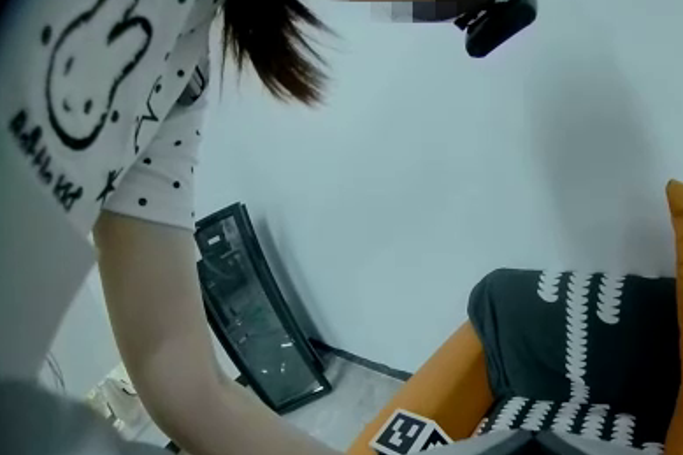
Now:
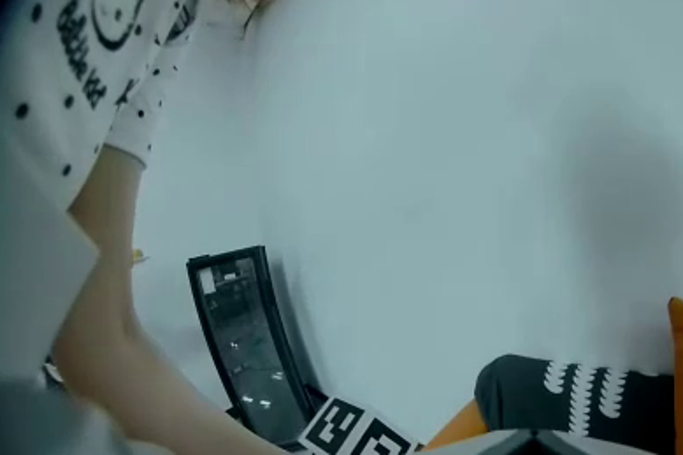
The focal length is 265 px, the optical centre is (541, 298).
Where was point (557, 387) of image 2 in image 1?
[552, 295]
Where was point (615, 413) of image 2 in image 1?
[614, 318]
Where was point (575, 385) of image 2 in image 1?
[570, 292]
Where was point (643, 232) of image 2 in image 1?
[634, 117]
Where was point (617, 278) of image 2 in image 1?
[608, 171]
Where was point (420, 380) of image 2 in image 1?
[415, 310]
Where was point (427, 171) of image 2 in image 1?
[392, 83]
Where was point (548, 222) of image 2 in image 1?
[528, 115]
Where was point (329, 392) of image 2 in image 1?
[331, 342]
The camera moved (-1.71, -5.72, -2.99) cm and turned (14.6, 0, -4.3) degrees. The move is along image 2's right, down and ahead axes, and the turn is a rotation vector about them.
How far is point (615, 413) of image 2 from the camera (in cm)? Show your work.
Same point in image 1: (614, 318)
Lens distortion: too large to triangulate
Depth: about 50.2 cm
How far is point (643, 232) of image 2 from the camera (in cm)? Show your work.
Same point in image 1: (634, 117)
Lens distortion: too large to triangulate
Depth: about 45.2 cm
